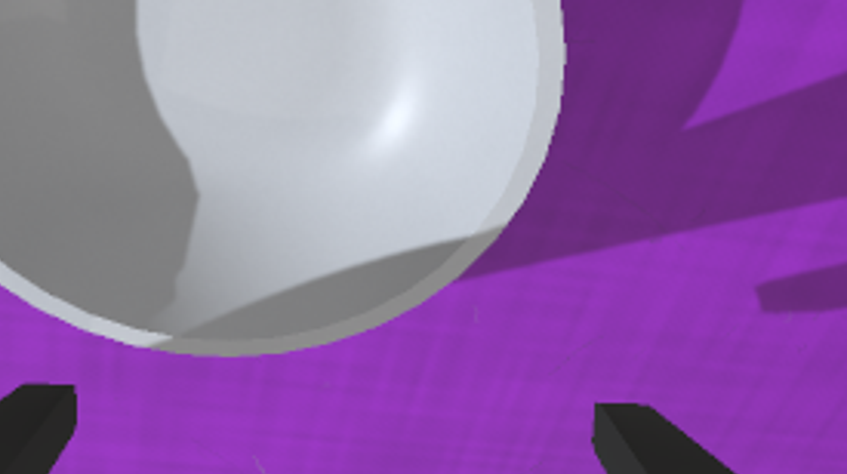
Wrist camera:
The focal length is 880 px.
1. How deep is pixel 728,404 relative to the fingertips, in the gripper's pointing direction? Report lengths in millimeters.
Around 37 mm to go.
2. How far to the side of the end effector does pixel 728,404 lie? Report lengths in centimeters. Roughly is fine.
Should be 7 cm right.
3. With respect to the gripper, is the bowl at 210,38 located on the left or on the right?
That's left.
